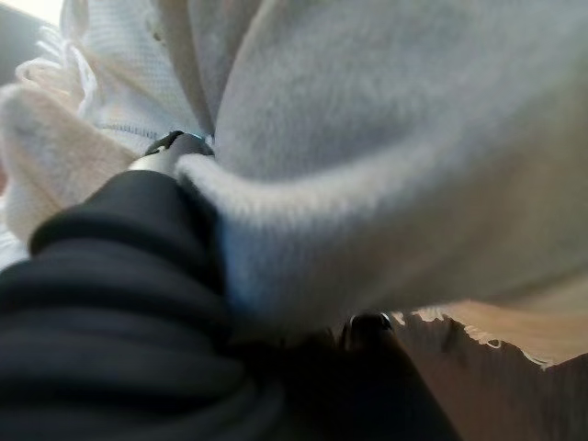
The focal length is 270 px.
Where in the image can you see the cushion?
(387, 137)

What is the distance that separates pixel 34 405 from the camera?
0.126 feet

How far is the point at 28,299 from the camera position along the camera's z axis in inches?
1.74

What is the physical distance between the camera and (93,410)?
4.1cm

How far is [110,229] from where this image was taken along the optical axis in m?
0.05

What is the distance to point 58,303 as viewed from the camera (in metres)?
0.04

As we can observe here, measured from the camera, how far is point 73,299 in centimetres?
4.5

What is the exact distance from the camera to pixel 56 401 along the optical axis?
3.9cm

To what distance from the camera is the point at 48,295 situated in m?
0.04
